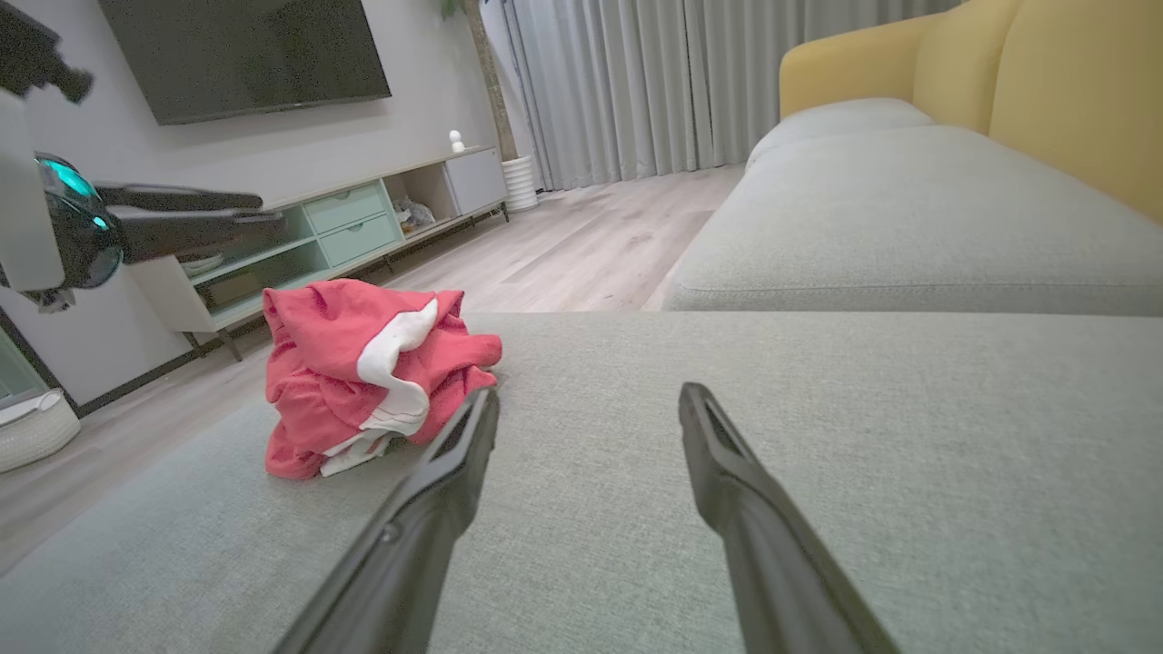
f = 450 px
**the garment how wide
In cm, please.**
11.4

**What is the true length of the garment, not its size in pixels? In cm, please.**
16.1

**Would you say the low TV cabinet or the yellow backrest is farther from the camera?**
low TV cabinet

